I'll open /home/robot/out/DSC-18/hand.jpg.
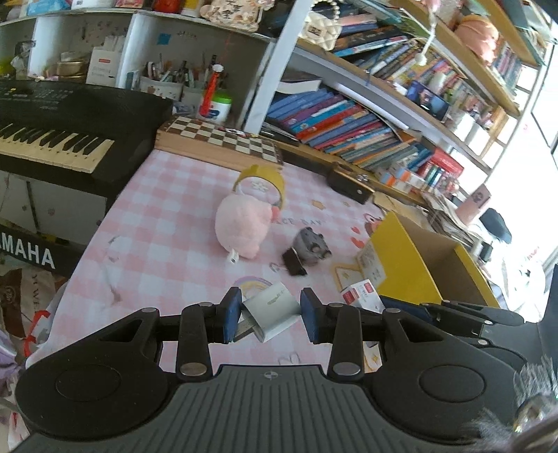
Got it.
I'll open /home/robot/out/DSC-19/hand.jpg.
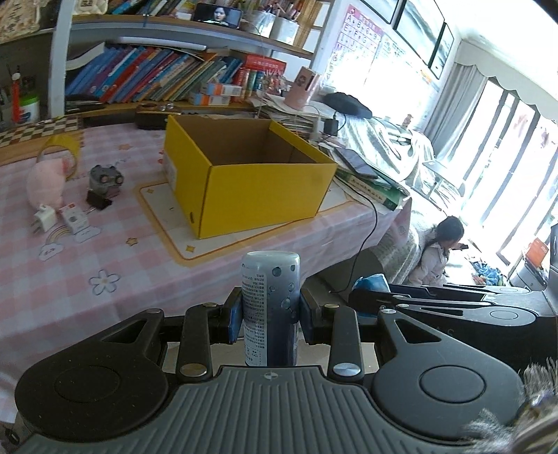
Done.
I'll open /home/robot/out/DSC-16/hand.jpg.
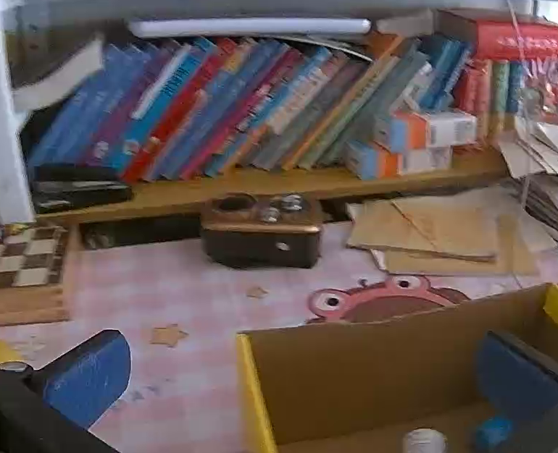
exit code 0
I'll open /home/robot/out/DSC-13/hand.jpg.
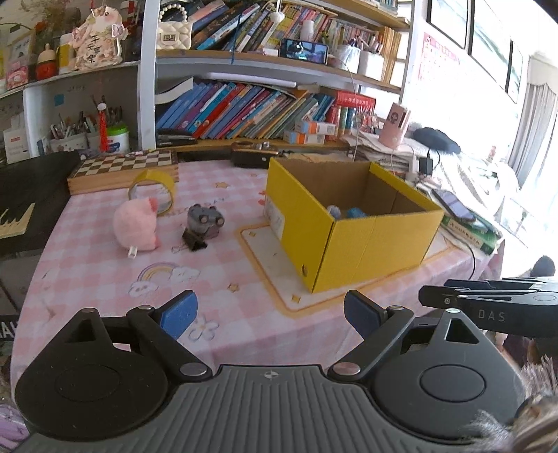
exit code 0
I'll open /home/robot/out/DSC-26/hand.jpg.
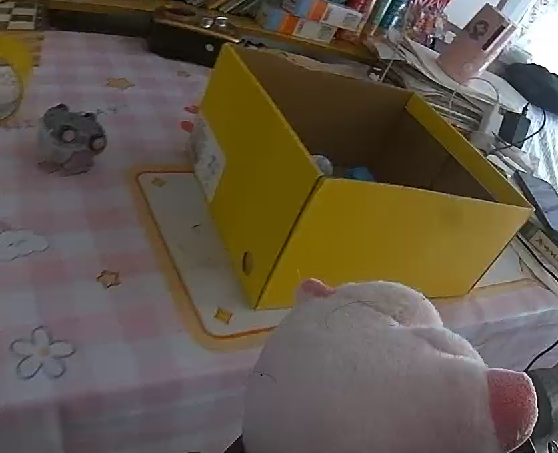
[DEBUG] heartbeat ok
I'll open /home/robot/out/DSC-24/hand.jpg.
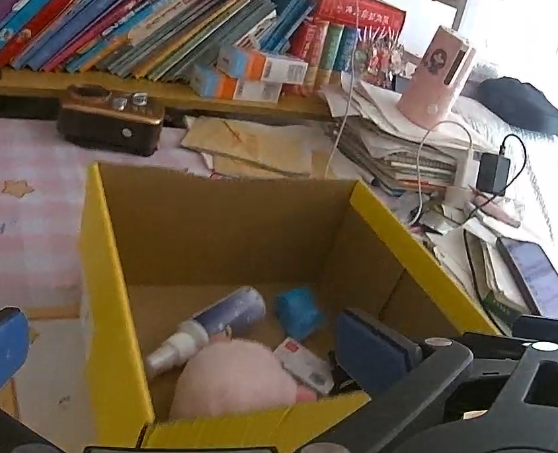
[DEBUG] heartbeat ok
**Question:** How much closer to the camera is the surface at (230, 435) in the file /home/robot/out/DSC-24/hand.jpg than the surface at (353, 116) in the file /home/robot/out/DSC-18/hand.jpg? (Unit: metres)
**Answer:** 0.524 m

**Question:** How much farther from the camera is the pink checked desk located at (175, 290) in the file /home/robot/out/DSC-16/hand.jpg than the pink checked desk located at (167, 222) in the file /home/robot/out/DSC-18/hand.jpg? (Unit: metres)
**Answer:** 0.213 m

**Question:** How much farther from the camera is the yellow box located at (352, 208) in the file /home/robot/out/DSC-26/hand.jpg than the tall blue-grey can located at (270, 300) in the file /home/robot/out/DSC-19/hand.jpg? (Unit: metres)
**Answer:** 0.189 m

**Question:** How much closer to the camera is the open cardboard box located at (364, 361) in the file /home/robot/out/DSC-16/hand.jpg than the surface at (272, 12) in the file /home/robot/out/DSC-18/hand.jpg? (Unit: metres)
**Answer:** 0.130 m

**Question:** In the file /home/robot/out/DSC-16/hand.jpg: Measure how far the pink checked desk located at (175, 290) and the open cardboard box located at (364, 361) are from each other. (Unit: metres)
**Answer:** 0.276 m

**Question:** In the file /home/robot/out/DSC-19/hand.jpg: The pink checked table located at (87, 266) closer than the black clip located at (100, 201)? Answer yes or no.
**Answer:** yes

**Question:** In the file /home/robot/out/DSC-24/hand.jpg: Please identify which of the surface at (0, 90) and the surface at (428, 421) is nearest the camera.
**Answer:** the surface at (428, 421)

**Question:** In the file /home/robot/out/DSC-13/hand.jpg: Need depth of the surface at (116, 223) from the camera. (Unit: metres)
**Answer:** 0.344 m

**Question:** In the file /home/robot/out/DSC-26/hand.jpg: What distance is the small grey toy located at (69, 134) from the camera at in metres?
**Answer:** 0.375 m

